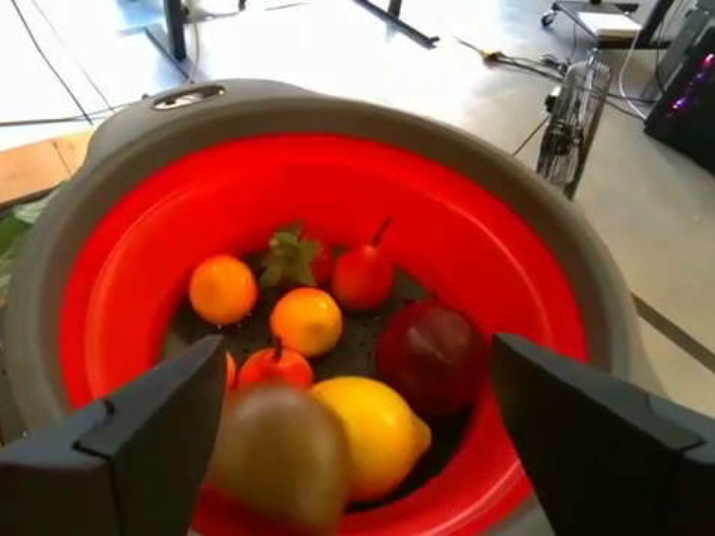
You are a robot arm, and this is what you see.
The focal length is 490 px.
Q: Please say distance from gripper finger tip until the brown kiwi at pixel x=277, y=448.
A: About 5.2 cm
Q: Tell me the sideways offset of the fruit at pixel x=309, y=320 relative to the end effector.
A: Left by 1.6 cm
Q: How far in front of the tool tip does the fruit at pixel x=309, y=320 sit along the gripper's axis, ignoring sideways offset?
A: About 9.1 cm
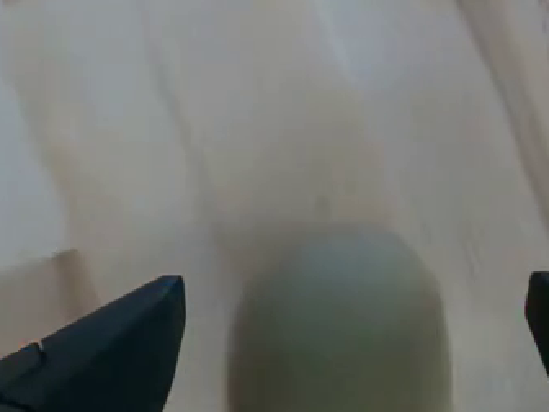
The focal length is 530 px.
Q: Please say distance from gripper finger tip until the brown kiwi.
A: About 4.3 cm
